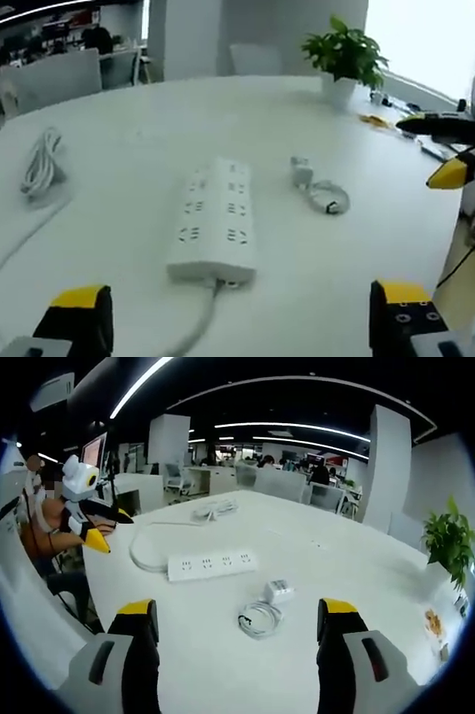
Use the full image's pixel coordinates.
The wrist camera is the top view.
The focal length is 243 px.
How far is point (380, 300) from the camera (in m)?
0.078
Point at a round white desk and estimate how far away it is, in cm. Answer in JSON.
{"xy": [339, 278], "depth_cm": 24.1}
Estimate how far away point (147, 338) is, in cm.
17.3
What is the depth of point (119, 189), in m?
0.352
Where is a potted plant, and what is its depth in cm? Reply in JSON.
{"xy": [346, 57], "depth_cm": 75.2}
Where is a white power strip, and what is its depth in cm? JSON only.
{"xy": [214, 223], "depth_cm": 26.7}
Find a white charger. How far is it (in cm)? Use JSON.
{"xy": [301, 169], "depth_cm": 37.6}
